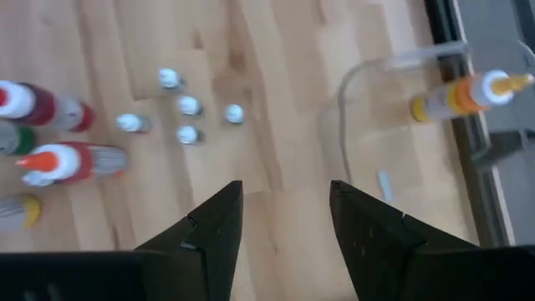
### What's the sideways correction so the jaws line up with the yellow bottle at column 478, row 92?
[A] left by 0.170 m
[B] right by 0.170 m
[B]

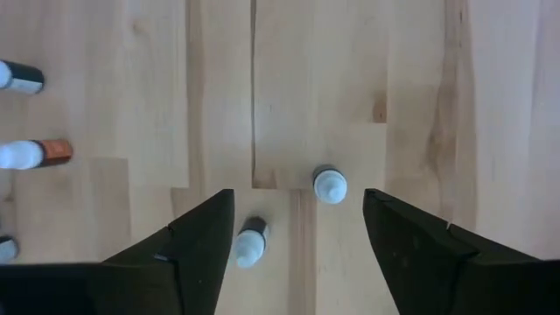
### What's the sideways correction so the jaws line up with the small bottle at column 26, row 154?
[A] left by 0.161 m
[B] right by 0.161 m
[A]

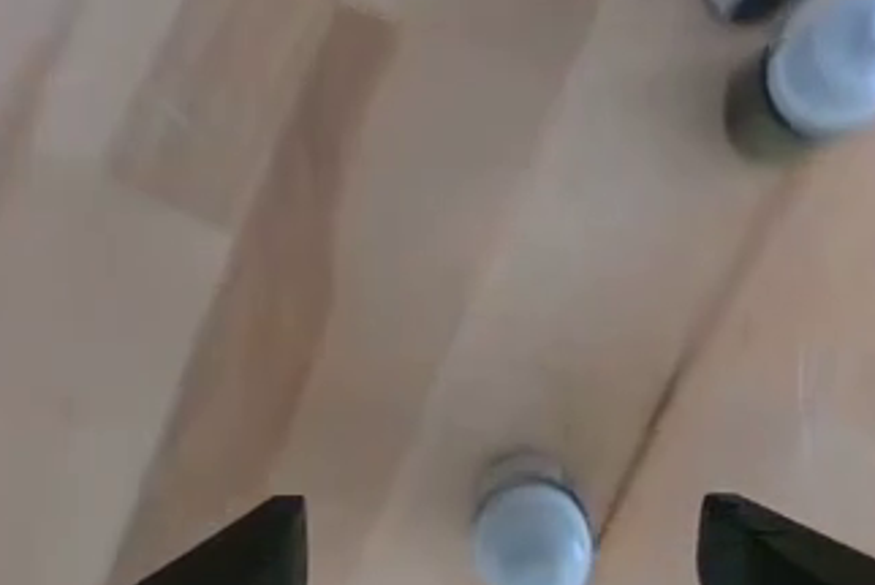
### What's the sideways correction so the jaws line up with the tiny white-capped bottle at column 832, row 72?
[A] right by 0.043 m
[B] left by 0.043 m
[A]

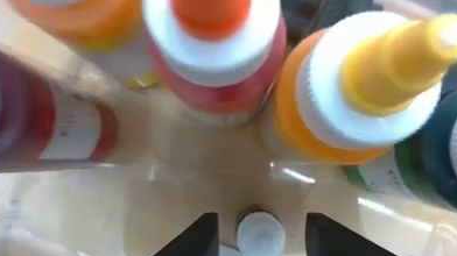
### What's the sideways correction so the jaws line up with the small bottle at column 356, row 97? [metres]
Right by 0.013 m

